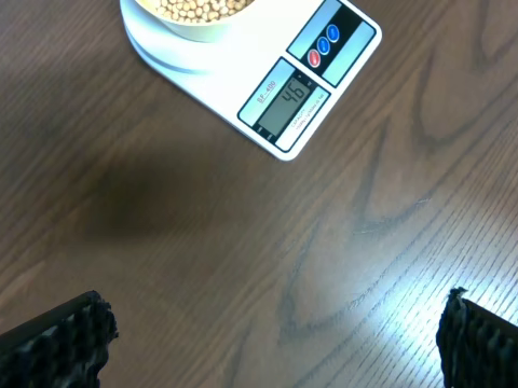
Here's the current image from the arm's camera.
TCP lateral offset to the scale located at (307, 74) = 2.5 centimetres right.
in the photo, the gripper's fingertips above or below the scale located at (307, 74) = Below.
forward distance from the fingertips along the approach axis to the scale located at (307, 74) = 25.2 centimetres.
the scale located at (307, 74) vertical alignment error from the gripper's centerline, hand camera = 3.1 centimetres up.
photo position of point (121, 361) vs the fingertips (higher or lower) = Lower.
